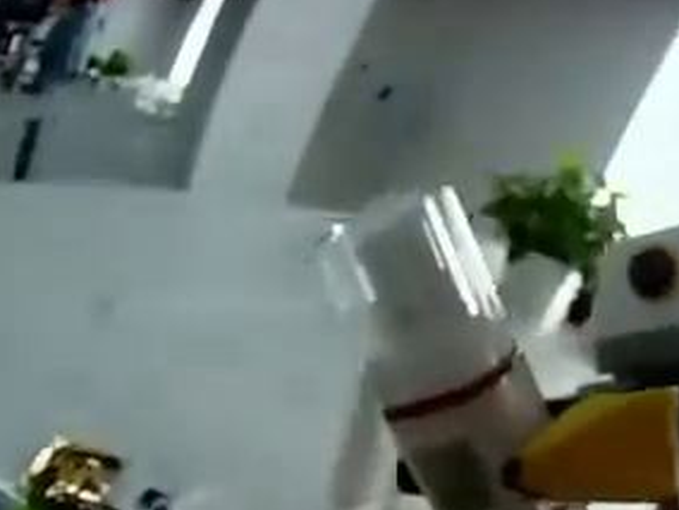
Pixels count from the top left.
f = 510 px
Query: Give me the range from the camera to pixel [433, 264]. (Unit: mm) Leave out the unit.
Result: 100
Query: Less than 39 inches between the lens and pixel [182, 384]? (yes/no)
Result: yes
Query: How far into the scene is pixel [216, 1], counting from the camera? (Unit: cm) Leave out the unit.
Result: 288.1
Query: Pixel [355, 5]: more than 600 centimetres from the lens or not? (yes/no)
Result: no
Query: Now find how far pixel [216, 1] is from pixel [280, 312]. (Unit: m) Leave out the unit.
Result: 2.915
